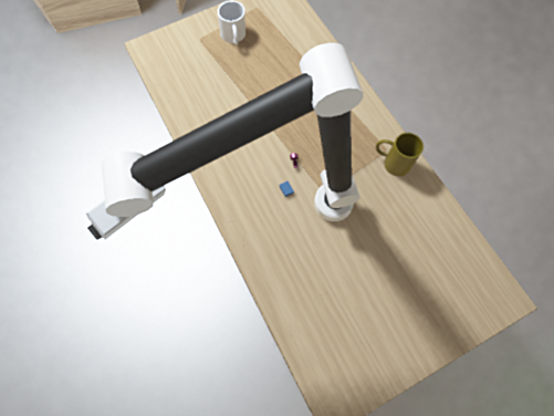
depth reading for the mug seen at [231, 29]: 133 cm
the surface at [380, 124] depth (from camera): 131 cm
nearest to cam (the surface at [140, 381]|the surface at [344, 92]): the surface at [344, 92]
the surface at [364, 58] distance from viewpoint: 221 cm
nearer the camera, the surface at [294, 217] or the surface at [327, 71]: the surface at [327, 71]
